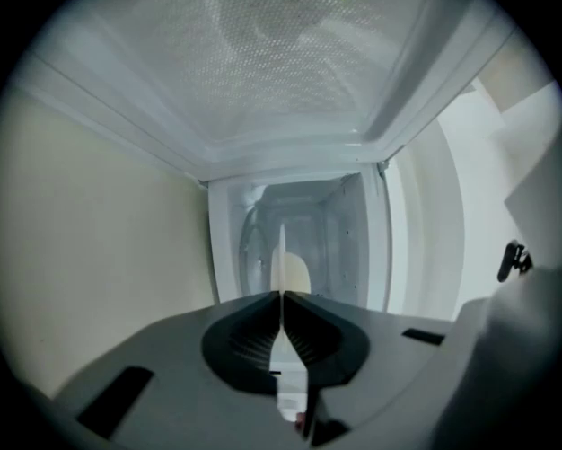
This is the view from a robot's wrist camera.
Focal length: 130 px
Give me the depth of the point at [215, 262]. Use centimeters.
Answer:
~16.9 cm
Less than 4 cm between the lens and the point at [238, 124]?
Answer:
no
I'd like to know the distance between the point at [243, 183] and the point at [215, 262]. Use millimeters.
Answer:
~112 mm
